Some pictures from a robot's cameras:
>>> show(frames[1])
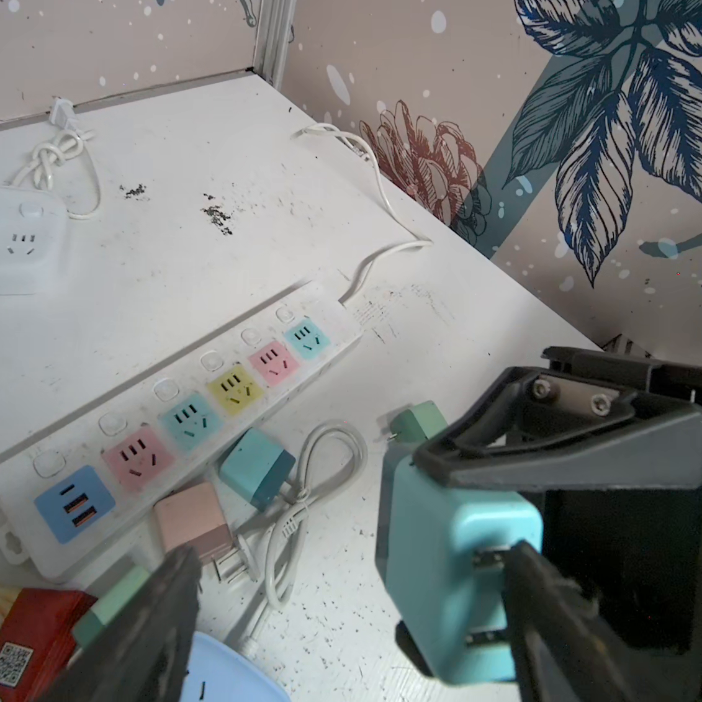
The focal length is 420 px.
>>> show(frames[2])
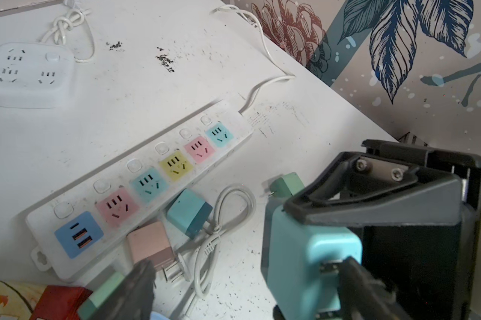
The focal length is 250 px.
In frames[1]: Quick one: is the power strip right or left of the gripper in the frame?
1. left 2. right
1.
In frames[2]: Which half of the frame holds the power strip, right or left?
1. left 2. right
1.
